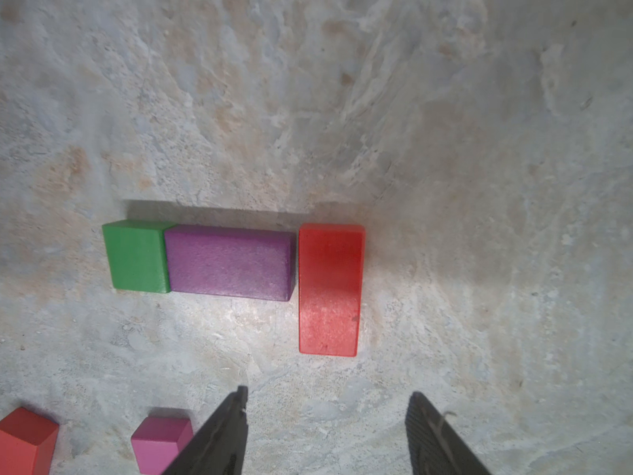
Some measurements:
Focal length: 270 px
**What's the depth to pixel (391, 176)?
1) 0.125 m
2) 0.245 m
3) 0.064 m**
1

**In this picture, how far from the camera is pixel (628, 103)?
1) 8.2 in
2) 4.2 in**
2

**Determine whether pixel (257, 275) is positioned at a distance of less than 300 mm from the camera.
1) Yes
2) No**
1

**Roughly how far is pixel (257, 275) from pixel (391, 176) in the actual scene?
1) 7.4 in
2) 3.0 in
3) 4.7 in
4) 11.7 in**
2

